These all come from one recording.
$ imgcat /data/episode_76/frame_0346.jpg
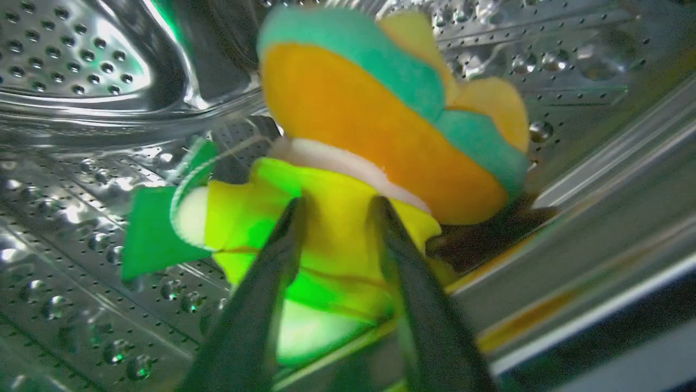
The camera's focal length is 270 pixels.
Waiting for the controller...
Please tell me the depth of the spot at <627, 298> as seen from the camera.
6 cm
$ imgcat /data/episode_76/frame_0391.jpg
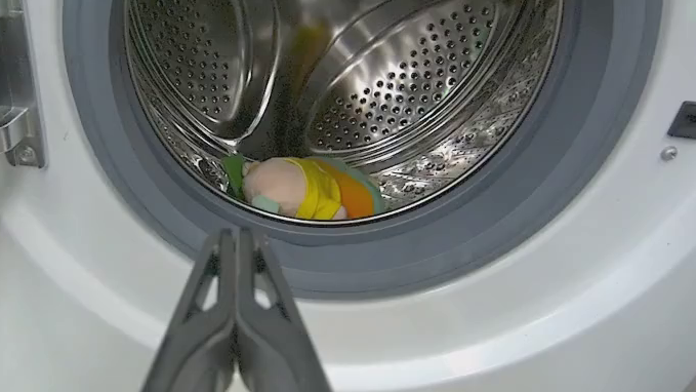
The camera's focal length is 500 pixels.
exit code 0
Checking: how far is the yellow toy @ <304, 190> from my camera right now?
51 cm
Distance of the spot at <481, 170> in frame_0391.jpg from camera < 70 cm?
yes
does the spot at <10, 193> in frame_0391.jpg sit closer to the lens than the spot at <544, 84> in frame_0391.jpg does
yes
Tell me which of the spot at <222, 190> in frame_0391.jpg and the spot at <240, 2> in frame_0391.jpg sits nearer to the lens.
the spot at <222, 190> in frame_0391.jpg
